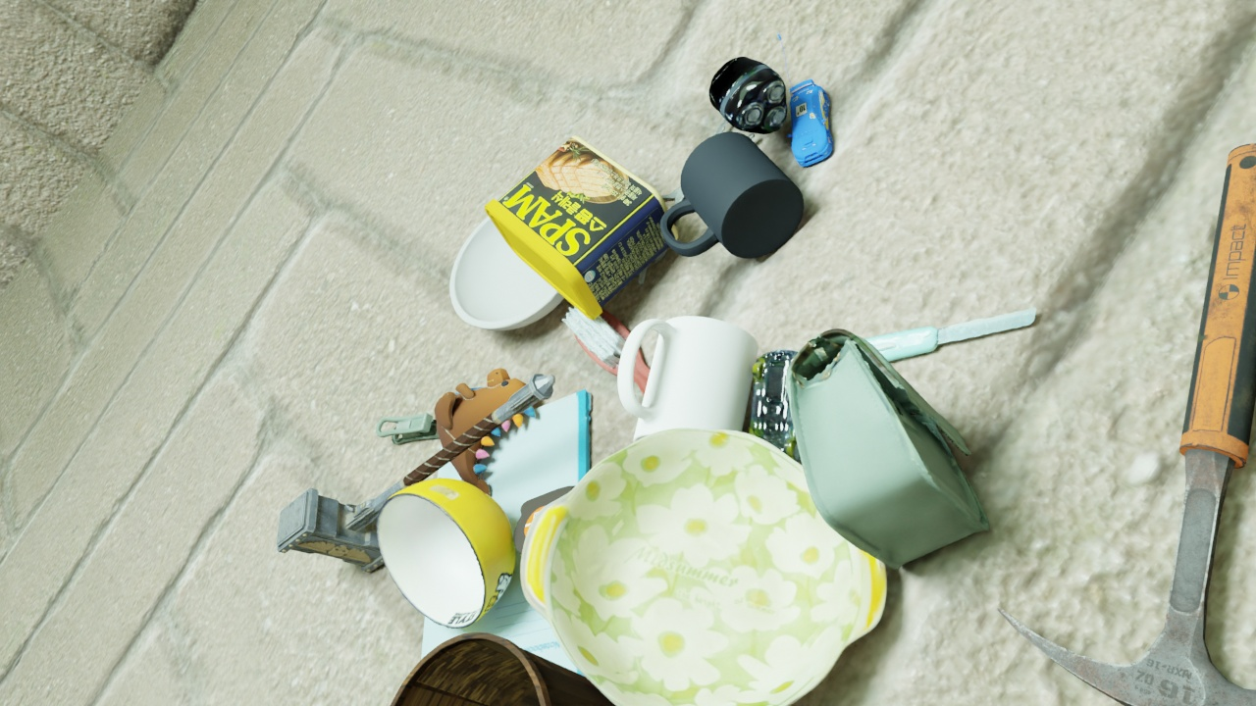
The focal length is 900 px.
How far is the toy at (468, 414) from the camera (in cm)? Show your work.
Endpoints: (502, 368), (466, 482)
Real size ≈ 10.5 cm
Apparent size = sqrt((502 - 466)^2 + (482 - 368)^2) = 120 px
Distance = focal length * real size / apparent size = 900 * 10.5 / 120 = 78.8 cm
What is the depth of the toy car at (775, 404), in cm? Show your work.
Endpoints: (789, 349), (791, 457)
Real size ≈ 7.5 cm
Apparent size = sqrt((791 - 789)^2 + (457 - 349)^2) = 108 px
Distance = focal length * real size / apparent size = 900 * 7.5 / 108 = 62.5 cm
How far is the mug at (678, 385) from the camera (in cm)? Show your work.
Endpoints: (616, 376), (752, 375)
Real size ≈ 9.7 cm
Apparent size = sqrt((752 - 616)^2 + (376 - 375)^2) = 136 px
Distance = focal length * real size / apparent size = 900 * 9.7 / 136 = 64.2 cm
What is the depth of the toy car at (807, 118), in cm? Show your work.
Endpoints: (804, 80), (811, 166)
Real size ≈ 7.0 cm
Apparent size = sqrt((811 - 804)^2 + (166 - 80)^2) = 86 px
Distance = focal length * real size / apparent size = 900 * 7.0 / 86 = 73.3 cm
